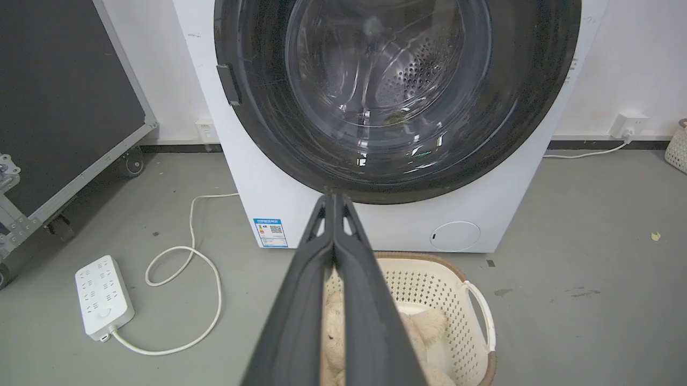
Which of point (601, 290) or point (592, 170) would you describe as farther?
point (592, 170)

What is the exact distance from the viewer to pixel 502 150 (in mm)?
413

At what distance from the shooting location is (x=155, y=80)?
39.60 inches

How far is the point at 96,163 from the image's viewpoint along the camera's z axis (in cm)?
87.1

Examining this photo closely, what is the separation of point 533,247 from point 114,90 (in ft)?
4.765

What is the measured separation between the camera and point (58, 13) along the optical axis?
0.708 metres

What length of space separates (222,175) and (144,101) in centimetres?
44.9

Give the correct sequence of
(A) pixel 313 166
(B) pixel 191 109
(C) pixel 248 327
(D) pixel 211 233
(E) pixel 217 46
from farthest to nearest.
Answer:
(B) pixel 191 109 → (D) pixel 211 233 → (C) pixel 248 327 → (A) pixel 313 166 → (E) pixel 217 46

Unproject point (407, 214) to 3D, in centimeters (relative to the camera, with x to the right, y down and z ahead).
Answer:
(14.6, 6.1, 58.4)

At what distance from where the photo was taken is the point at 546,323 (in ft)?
1.780

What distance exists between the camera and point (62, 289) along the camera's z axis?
26.74 inches

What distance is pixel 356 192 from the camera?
499 millimetres

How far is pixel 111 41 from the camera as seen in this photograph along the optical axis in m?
0.884

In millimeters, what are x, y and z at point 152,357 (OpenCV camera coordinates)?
(-398, 362, 535)

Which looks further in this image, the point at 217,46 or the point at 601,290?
the point at 601,290

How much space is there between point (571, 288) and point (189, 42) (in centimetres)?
92.7

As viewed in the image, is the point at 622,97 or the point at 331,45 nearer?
the point at 331,45

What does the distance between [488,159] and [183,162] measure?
1195mm

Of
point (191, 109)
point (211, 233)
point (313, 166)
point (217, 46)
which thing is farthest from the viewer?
point (191, 109)

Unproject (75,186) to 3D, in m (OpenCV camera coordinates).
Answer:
(-0.843, -0.001, 0.800)

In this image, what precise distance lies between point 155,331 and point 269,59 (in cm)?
63.4

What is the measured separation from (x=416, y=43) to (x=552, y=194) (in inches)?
30.08

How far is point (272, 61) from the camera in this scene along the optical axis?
15.91 inches
